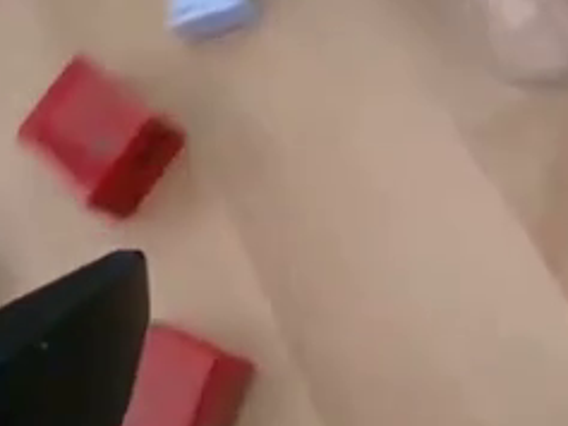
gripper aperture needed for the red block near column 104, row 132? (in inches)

1.6 in

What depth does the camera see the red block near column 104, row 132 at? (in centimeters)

30.9 cm

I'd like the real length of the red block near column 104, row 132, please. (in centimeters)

6.1 cm

